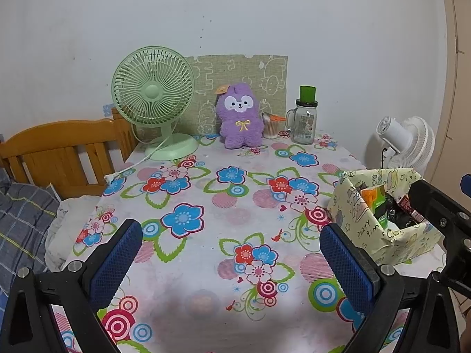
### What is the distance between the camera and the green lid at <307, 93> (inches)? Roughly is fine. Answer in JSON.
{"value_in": 24}

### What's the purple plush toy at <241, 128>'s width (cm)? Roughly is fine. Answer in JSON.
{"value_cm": 12}

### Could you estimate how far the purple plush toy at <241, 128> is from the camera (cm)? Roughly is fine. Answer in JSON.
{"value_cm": 65}

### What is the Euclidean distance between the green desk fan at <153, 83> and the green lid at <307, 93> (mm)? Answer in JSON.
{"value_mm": 454}

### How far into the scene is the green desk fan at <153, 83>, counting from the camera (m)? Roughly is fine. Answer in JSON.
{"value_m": 0.47}

